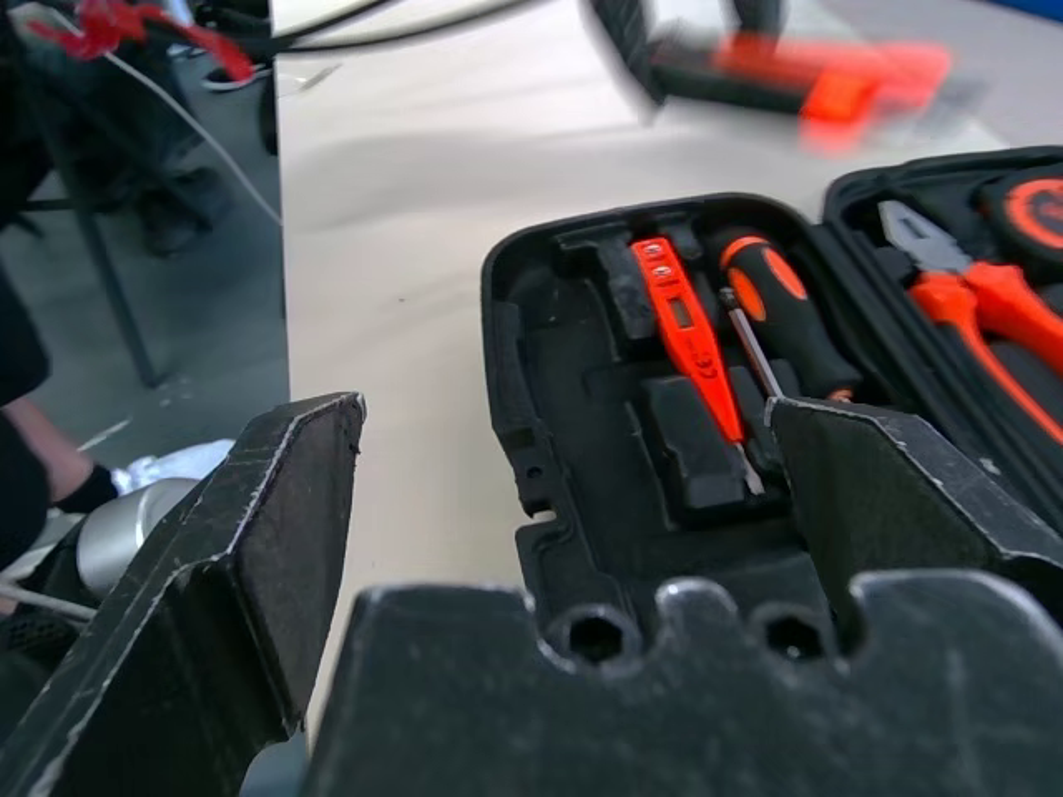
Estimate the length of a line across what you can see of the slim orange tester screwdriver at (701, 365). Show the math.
Physical size ≈ 1.5 cm
Edges: (683, 374), (721, 356)
Apparent size = √((721 − 683)² + (374 − 356)²) = 42 px
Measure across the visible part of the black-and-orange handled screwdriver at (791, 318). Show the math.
Physical size ≈ 2.2 cm
Edges: (761, 337), (813, 305)
Apparent size = √((813 − 761)² + (337 − 305)²) = 61 px
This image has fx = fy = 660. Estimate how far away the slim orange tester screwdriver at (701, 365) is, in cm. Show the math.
Distance from the camera = focal length × physical size ÷ apparent size = 660 × 1.5 ÷ 42 = 23.6 cm
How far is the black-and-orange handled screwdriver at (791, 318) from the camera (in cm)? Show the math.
Distance from the camera = focal length × physical size ÷ apparent size = 660 × 2.2 ÷ 61 = 23.8 cm
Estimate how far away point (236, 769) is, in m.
0.062
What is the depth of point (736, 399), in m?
0.225
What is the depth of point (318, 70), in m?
0.447
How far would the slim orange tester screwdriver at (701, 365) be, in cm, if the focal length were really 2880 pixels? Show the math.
Distance from the camera = focal length × physical size ÷ apparent size = 2880 × 1.5 ÷ 42 = 102.9 cm
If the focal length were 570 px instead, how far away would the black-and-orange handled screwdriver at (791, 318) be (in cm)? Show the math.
Distance from the camera = focal length × physical size ÷ apparent size = 570 × 2.2 ÷ 61 = 20.6 cm
